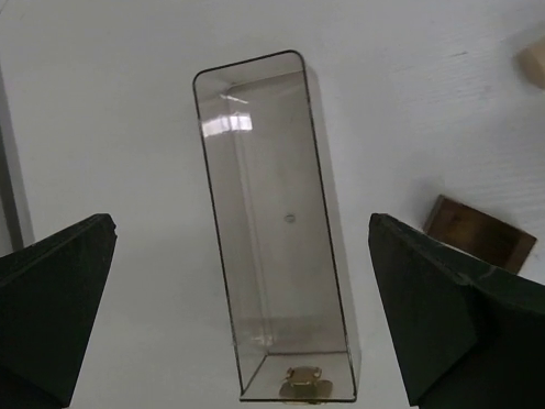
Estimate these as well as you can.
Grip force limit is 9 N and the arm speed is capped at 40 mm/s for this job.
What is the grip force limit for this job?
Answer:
The grip force limit is 9 N.
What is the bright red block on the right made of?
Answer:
The block on the right is dark brown, not bright red, and it looks like wood.
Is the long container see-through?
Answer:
Yes, it is.
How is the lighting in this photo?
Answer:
The lighting is rather dim and grey, with soft shadows on the surface.
